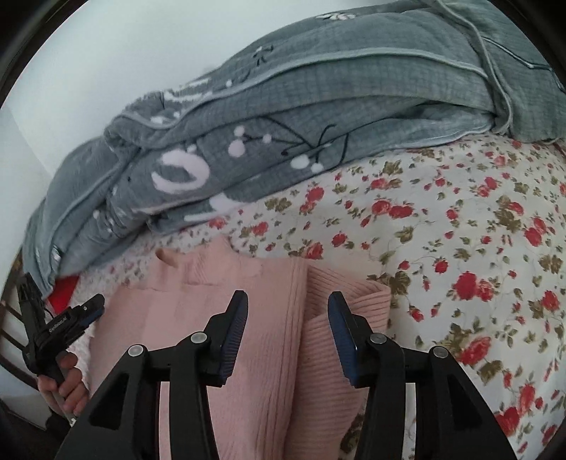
Question: Where along the depth axis is point (411, 178), counting from the camera? Use centimeters.
Answer: I'd estimate 19.3 cm.

Question: Depth of point (375, 225) from the viewer? Use centimeters.
Answer: The depth is 18.0 cm.

Question: Let me know the depth of point (409, 373). Use centimeters.
Answer: It's roughly 6.3 cm from the lens.

Question: Depth reading at point (404, 230)? Use centimeters.
Answer: It's 16.3 cm away.

Question: 20 cm — is point (169, 251) closer than that to the camera? True or false?
Answer: False.

Question: what's the real distance point (411, 178) to point (380, 343)
Use centimeters.
Answer: Approximately 18.3 cm.

Question: Depth reading at point (380, 343)? Use centimeters.
Answer: 7.4 cm from the camera.

